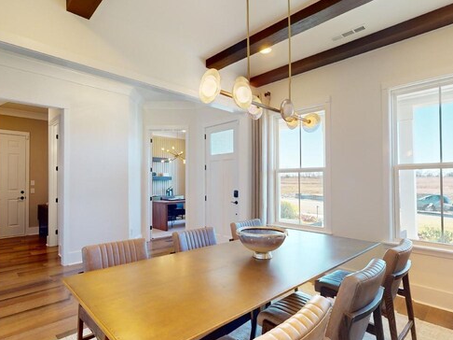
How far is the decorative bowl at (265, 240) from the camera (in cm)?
187.4
